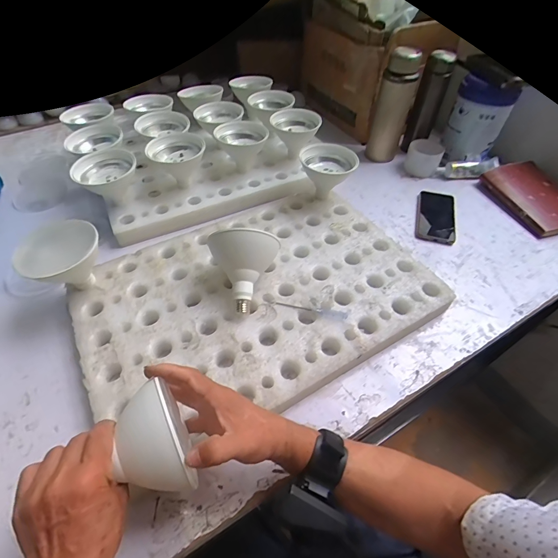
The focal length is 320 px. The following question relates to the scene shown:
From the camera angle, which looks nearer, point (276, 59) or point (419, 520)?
point (419, 520)

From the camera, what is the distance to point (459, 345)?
52.2cm

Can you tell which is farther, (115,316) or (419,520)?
(115,316)

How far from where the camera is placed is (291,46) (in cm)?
108.3

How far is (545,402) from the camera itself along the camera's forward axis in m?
1.126

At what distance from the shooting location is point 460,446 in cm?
121.8

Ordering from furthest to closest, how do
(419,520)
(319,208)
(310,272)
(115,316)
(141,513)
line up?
(319,208), (310,272), (115,316), (141,513), (419,520)

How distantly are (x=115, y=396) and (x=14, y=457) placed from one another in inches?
5.64

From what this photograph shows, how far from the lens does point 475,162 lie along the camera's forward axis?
847 mm

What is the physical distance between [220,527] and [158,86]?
1.352m

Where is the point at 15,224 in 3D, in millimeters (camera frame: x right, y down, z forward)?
(-575, -119, 700)

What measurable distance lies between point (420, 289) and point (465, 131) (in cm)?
55.6

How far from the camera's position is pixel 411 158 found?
86.3 centimetres

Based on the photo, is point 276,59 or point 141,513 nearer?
point 141,513

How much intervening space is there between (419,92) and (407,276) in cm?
55.1

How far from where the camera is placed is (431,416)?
1.226 meters

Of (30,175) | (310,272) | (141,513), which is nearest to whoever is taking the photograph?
(141,513)

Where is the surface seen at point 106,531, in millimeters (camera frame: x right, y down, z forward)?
(-138, 202, 257)

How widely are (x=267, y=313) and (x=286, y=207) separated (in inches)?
11.24

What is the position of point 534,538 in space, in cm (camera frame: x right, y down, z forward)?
(19.6, 19.8, 24.5)

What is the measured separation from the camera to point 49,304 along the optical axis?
1.780 feet

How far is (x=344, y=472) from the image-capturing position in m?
0.327

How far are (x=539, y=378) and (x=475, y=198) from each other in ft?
2.335
